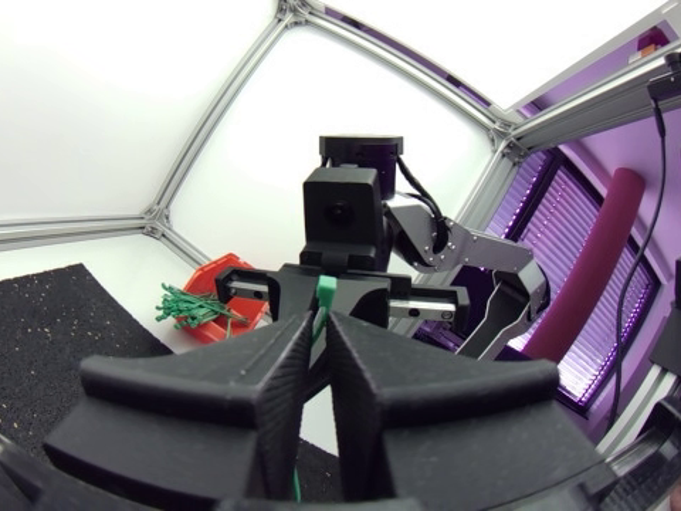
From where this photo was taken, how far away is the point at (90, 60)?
13.0 inches, roughly.
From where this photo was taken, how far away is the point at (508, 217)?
95.4 inches, roughly.
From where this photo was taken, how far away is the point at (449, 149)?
30.6 inches, roughly.
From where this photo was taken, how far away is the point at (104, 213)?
24.1 inches, roughly.
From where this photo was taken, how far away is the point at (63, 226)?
17.9 inches, roughly.
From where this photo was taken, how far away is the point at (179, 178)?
31.0 inches, roughly.
